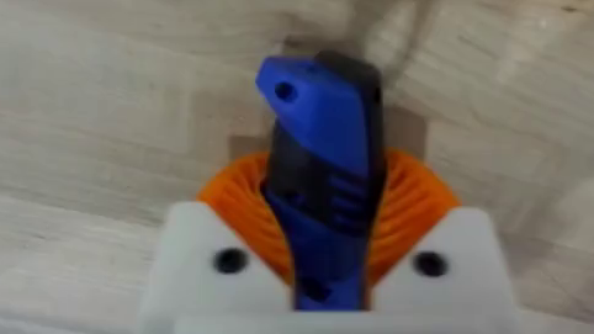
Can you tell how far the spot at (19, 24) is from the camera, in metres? approx. 0.182 metres
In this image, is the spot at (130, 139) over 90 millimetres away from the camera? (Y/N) Y
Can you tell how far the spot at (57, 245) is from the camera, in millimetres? approx. 238 millimetres
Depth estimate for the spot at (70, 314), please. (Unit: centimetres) approx. 26.2 centimetres
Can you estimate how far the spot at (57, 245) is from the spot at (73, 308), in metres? approx. 0.044 metres
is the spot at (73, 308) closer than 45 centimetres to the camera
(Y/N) Y
